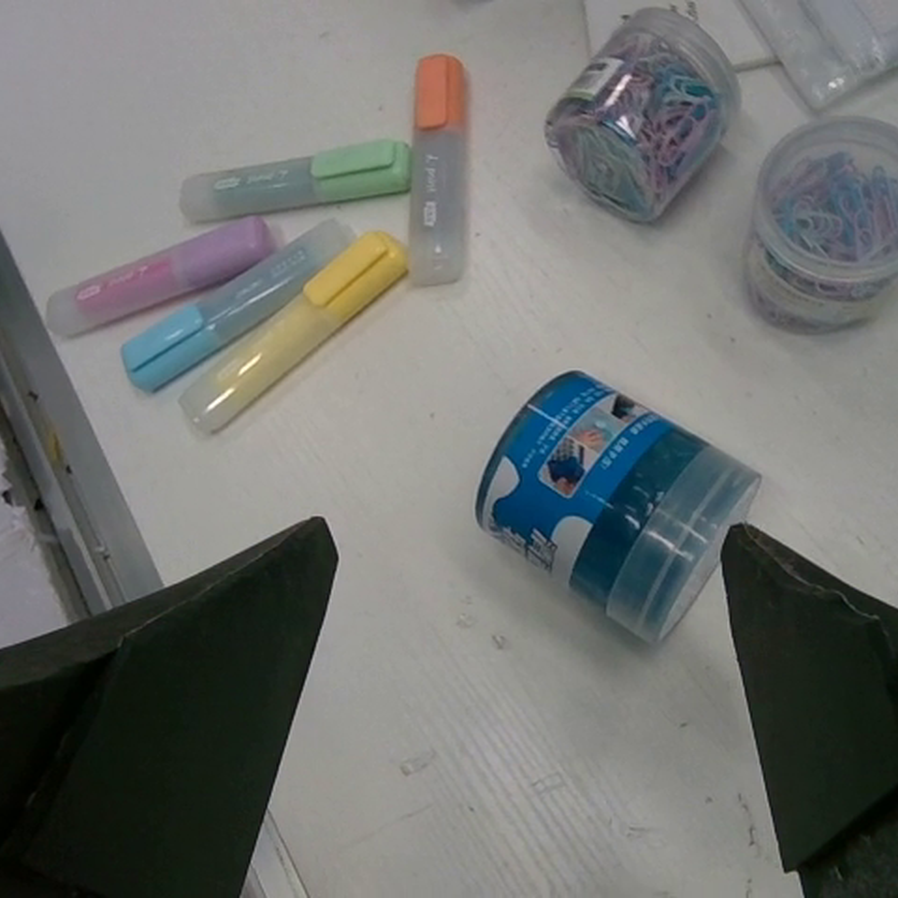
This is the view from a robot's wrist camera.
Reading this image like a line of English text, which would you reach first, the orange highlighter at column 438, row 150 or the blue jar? the orange highlighter
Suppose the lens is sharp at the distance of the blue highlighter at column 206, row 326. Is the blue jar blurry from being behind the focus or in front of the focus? in front of the focus
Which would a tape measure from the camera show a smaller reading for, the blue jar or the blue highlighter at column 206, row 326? the blue jar
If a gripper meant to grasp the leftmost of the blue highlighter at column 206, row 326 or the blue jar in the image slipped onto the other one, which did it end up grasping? the blue jar
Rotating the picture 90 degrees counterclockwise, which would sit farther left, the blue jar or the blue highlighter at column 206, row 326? the blue highlighter
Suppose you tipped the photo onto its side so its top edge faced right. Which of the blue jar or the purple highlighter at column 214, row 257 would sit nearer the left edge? the blue jar
